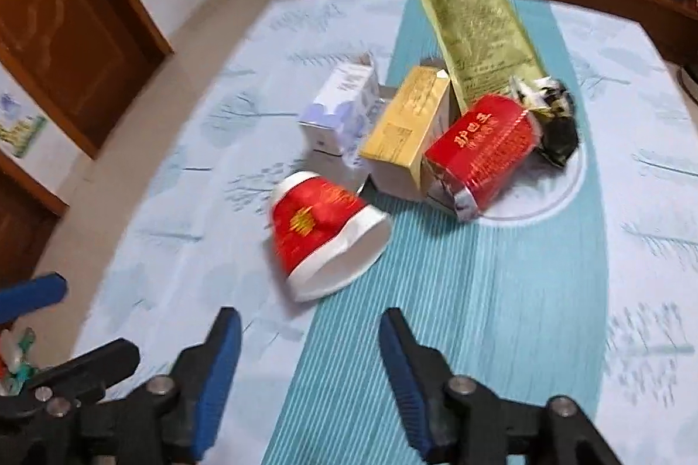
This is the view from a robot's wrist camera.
I want to know how far the flimsy red paper cup is from the camera. In cm, please. approx. 24.7cm
Quick one: is the flimsy red paper cup under 3cm wide? Yes or no? no
